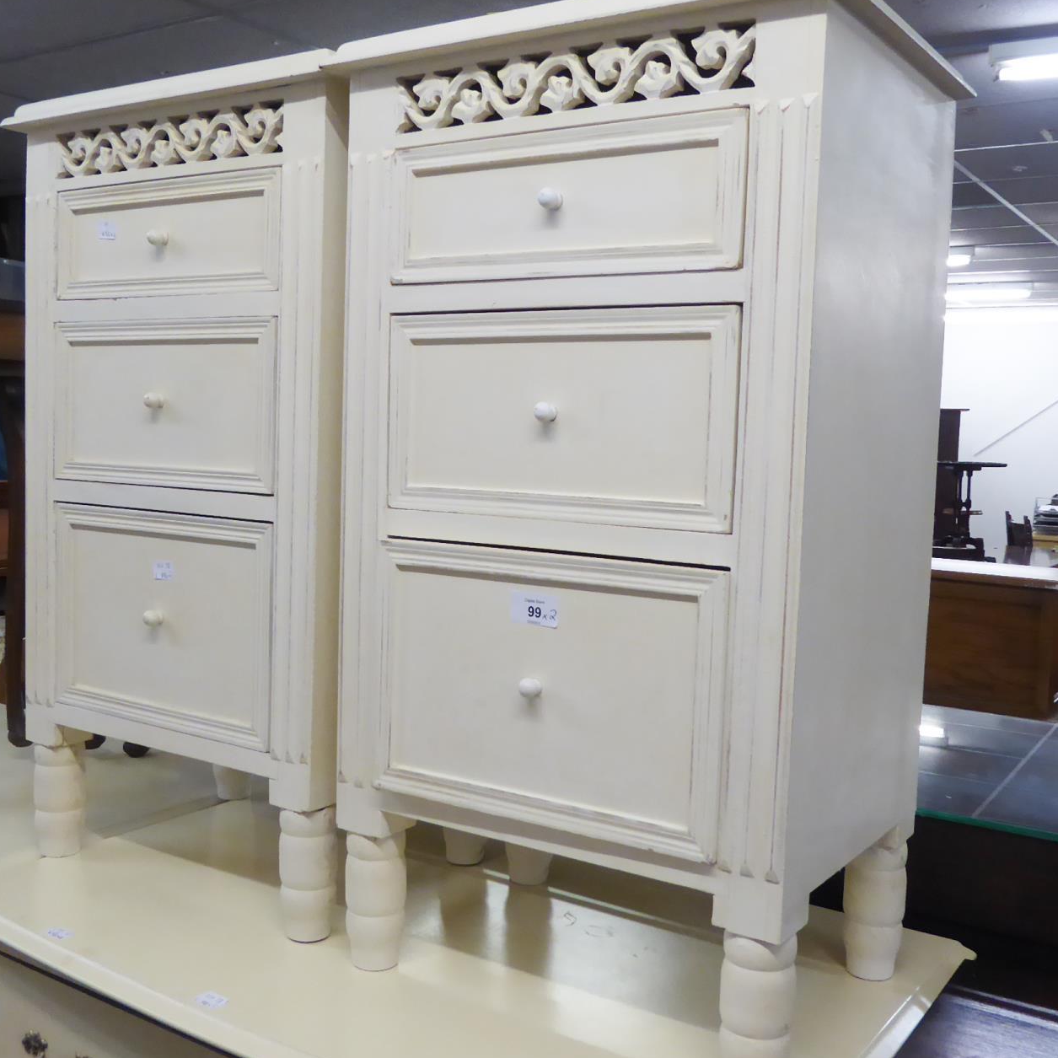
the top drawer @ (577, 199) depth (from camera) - 1.31 m
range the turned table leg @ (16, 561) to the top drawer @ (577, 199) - 0.98 m
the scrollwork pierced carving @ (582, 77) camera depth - 1.31 m
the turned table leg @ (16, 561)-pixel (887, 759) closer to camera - pixel (887, 759)
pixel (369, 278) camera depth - 1.40 m
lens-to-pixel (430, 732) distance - 1.38 m
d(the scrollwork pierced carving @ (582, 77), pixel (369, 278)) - 0.23 m
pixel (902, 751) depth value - 1.42 m
